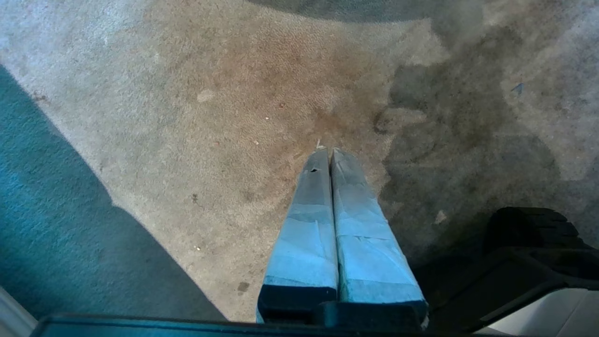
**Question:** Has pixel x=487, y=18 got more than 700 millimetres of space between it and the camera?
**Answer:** no

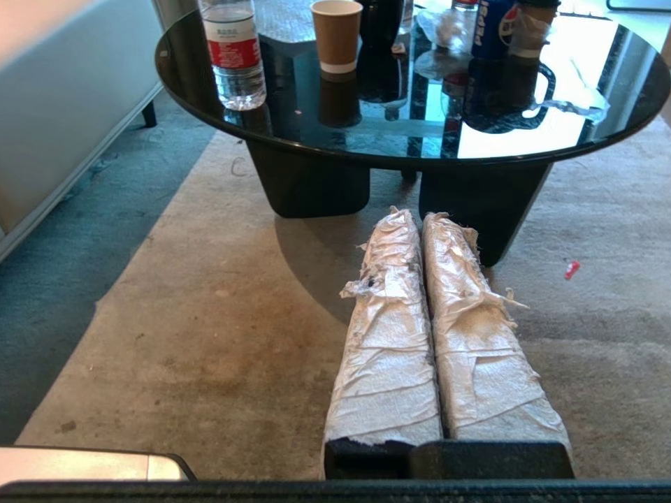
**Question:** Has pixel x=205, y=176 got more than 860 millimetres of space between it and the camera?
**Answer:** yes

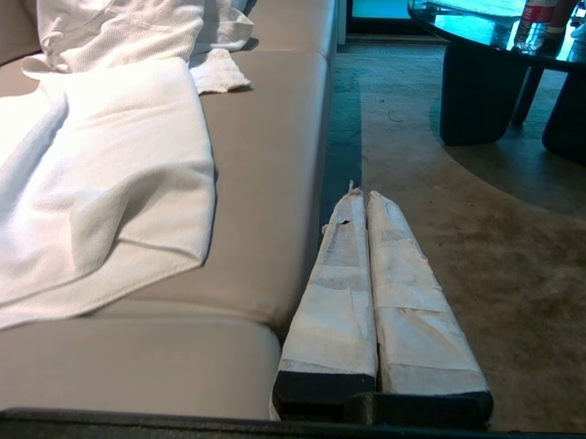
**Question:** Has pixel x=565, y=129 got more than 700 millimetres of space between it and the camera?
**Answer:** yes

